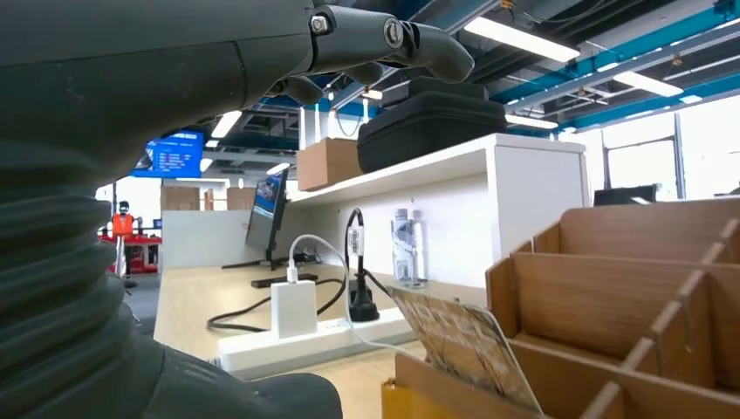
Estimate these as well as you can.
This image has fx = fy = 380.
How far off is the spot at pixel (555,381) from whoever took this picture, in inches? A rough figure will do. Tell me briefly.
It's roughly 6 inches from the lens.
The spot at pixel (409,394) is how far from the camera, in inches? A rough figure will do. Tell me briefly.
I'd say 7 inches.
what depth is the spot at pixel (715,386) at
(in inches) A rough figure will do. Tell me briefly.
Estimated at 6 inches.
Work out how far the spot at pixel (409,394) is from the spot at pixel (715,386). (in inches) A rough figure will do. Tell me briefly.
approx 5 inches
